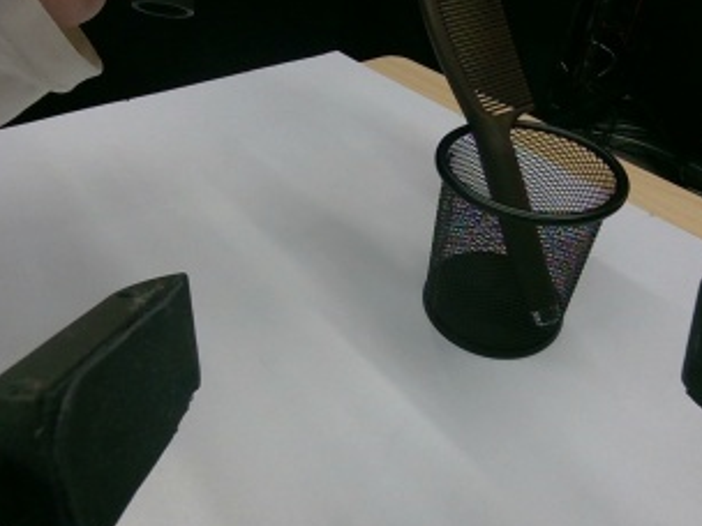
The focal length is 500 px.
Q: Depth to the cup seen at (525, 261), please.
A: 221 millimeters.
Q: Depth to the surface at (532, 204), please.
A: 276 millimeters.
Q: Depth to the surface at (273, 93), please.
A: 505 millimeters.
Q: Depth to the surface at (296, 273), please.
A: 316 millimeters.
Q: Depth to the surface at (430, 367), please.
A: 262 millimeters.
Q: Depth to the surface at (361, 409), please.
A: 245 millimeters.
